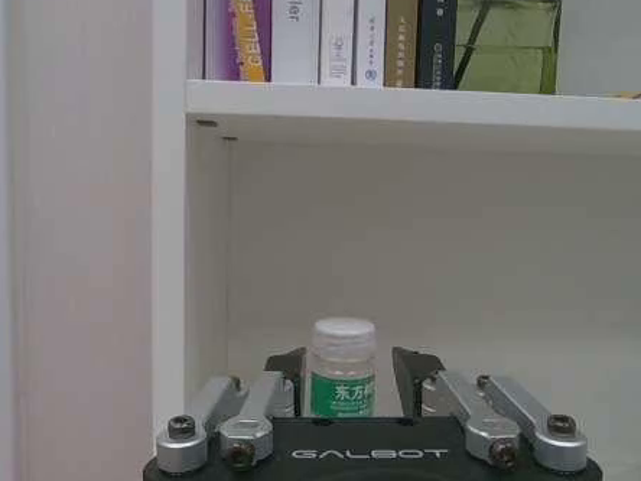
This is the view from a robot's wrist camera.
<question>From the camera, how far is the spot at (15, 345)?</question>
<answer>The distance between the lens and the spot at (15, 345) is 56.1 cm.</answer>
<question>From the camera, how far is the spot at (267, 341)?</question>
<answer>The distance between the lens and the spot at (267, 341) is 56.7 cm.</answer>
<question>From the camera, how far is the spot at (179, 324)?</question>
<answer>The distance between the lens and the spot at (179, 324) is 31.7 cm.</answer>
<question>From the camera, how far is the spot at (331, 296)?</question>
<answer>The distance between the lens and the spot at (331, 296) is 56.6 cm.</answer>
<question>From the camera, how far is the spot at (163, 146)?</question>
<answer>The distance between the lens and the spot at (163, 146) is 30.6 cm.</answer>
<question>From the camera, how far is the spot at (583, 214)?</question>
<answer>The distance between the lens and the spot at (583, 214) is 57.1 cm.</answer>
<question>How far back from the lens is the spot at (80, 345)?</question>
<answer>The picture puts the spot at (80, 345) at a depth of 57.3 cm.</answer>
